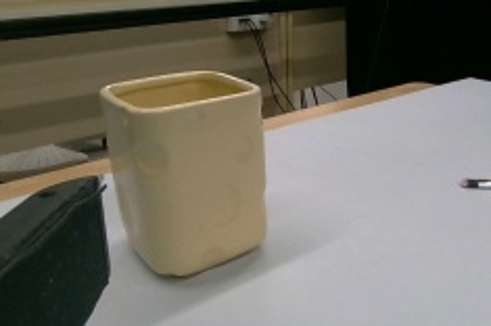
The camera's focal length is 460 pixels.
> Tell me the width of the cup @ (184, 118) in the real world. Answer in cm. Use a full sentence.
The cup @ (184, 118) is approximately 9.3 cm in width.
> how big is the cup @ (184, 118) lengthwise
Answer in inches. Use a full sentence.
The actual length of the cup @ (184, 118) is close to 5.2 in.
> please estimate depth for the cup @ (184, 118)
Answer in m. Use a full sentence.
Looking through the camera, the cup @ (184, 118) is about 0.240 m away.
